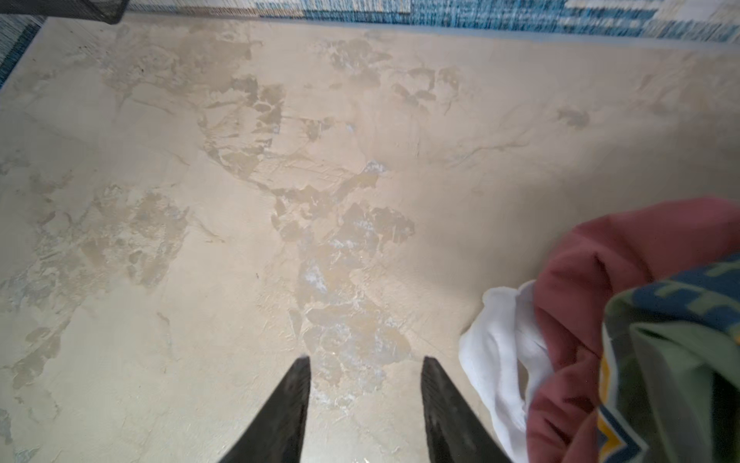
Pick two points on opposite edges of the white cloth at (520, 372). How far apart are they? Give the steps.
True size ≈ 4.6 cm
Opposite edges: (471, 383), (551, 366)
Apparent size = √((551 - 471)² + (383 - 366)²) = 82 px
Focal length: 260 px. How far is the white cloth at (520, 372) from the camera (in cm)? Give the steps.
Depth = focal length × true size / apparent size = 260 × 4.6 / 82 = 14.6 cm
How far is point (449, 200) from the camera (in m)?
0.209
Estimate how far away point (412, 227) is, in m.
0.209
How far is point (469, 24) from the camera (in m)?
0.269
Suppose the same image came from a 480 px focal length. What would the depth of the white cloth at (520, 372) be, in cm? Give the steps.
Depth = focal length × true size / apparent size = 480 × 4.6 / 82 = 26.9 cm
